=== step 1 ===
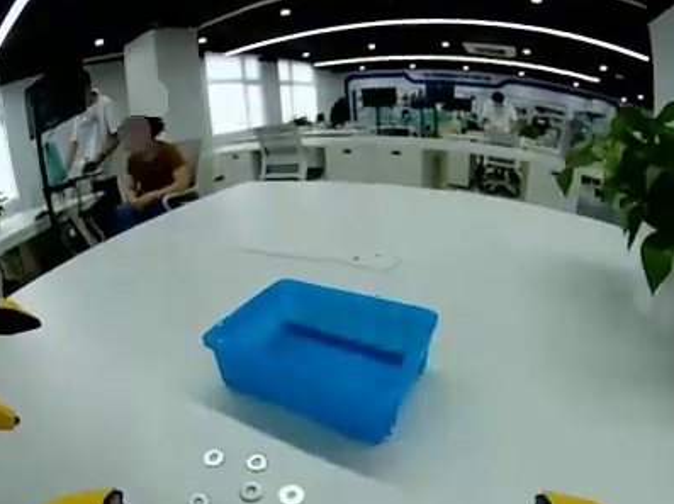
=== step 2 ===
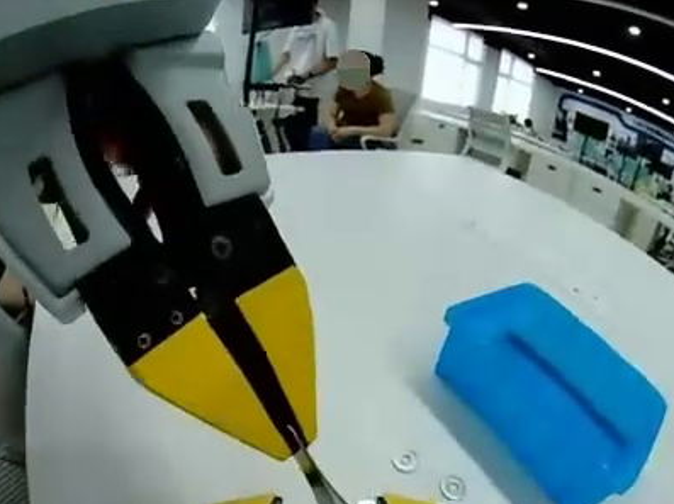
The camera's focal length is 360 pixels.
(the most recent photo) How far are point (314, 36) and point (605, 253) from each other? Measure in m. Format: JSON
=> {"answer_m": 2.434}
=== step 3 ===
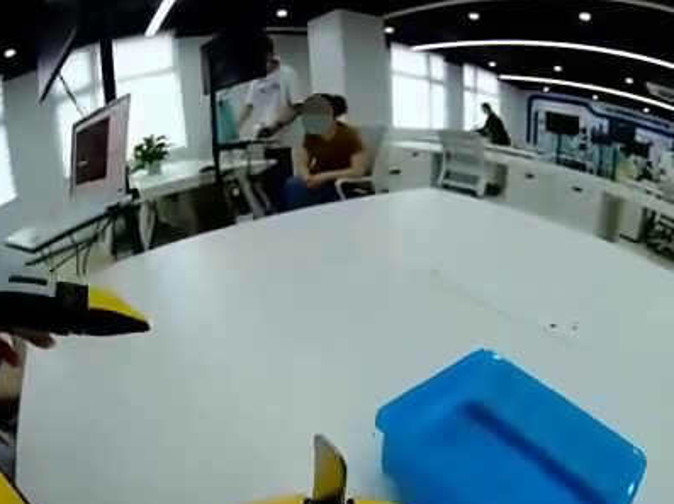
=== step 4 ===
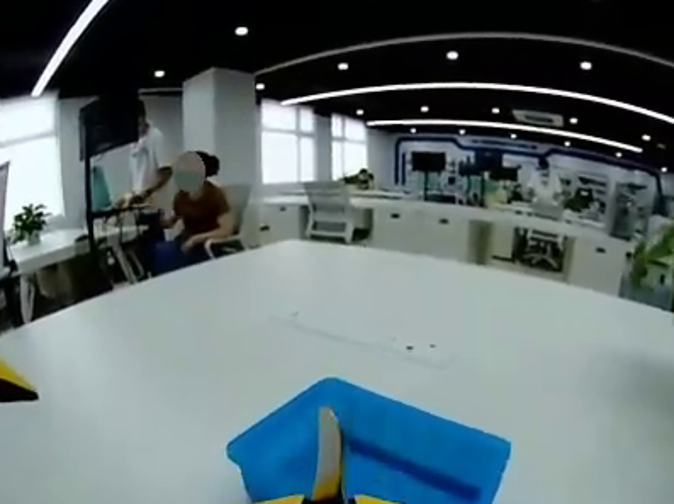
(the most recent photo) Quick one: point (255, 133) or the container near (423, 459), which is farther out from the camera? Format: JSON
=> {"answer": "point (255, 133)"}
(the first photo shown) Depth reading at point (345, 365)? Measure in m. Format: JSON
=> {"answer_m": 0.311}
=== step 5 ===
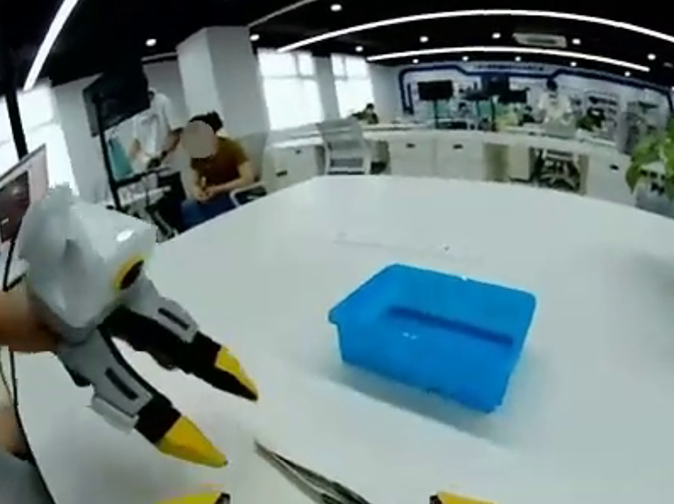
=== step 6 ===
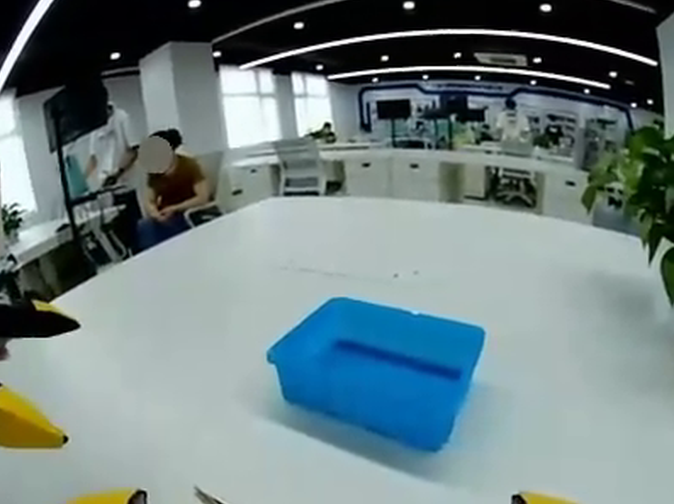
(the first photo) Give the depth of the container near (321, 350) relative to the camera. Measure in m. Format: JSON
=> {"answer_m": 0.332}
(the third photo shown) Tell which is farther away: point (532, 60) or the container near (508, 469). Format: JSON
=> {"answer": "point (532, 60)"}
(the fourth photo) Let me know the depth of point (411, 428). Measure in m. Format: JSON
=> {"answer_m": 0.251}
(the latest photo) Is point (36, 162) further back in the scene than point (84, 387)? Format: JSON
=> {"answer": true}
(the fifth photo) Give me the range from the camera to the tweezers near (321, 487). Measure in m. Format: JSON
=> {"answer_m": 0.207}
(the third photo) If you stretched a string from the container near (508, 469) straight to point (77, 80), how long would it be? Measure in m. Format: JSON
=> {"answer_m": 4.766}
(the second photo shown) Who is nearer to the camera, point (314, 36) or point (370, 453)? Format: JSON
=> {"answer": "point (370, 453)"}
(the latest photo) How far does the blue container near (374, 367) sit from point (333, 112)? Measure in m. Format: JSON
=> {"answer_m": 5.936}
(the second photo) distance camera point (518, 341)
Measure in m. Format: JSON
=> {"answer_m": 0.283}
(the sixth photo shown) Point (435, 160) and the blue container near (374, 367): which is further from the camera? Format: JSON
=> {"answer": "point (435, 160)"}
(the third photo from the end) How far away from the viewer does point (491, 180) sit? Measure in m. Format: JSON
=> {"answer_m": 4.507}
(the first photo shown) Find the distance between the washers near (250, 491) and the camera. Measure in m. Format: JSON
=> {"answer_m": 0.194}
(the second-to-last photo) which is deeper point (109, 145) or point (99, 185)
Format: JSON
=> {"answer": "point (99, 185)"}
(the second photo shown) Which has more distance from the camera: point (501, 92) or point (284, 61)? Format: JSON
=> {"answer": "point (501, 92)"}
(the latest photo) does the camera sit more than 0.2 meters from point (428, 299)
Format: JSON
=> {"answer": true}
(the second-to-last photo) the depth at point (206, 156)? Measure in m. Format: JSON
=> {"answer_m": 2.127}
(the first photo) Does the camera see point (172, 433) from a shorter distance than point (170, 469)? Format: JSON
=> {"answer": false}
